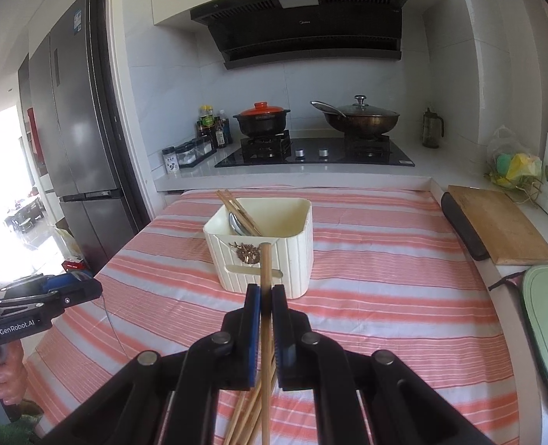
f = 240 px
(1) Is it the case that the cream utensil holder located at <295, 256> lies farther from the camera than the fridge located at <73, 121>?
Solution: No
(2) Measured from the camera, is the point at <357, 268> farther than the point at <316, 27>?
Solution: No
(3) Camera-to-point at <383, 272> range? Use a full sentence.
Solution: Along the camera's viewing axis, the point at <383, 272> is 40.4 cm out.
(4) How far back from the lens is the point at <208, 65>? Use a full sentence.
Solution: The distance between the lens and the point at <208, 65> is 113.0 cm.
